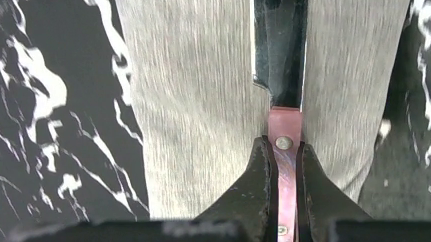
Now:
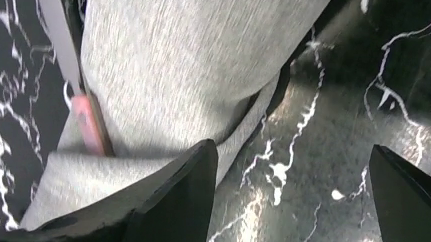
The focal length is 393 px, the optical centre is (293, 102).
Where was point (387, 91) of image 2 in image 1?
out of view
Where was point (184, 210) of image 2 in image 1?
on the gripper
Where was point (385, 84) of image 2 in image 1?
out of view
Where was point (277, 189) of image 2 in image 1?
out of view
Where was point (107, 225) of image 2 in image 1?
on the gripper
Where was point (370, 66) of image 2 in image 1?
out of view
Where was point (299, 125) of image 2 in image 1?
out of view
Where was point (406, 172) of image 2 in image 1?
on the gripper
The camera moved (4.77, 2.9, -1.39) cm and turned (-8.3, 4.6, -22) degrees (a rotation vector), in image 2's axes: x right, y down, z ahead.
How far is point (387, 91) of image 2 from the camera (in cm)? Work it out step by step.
In image 1: out of view, so can't triangulate
Estimated depth ≈ 16.6 cm
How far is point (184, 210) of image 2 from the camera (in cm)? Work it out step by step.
In image 1: it moves with the camera, so can't triangulate
Estimated depth ≈ 11.0 cm
